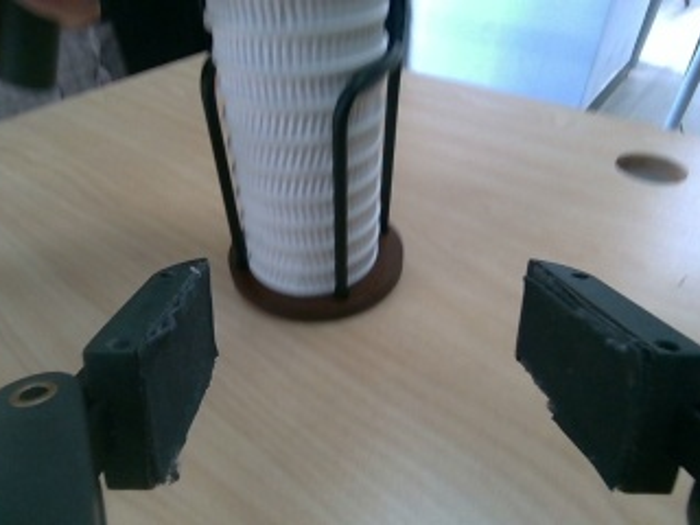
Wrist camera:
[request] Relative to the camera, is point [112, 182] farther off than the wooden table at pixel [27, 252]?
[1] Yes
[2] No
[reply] 1
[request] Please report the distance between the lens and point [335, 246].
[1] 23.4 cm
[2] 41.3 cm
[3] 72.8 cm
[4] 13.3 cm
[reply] 1
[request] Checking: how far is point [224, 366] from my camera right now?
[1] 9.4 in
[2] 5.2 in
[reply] 1
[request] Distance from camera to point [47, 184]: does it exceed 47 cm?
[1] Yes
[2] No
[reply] 2
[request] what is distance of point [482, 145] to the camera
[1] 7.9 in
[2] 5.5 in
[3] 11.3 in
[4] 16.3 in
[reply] 4
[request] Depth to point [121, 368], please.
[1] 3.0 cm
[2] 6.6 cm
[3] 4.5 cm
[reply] 2
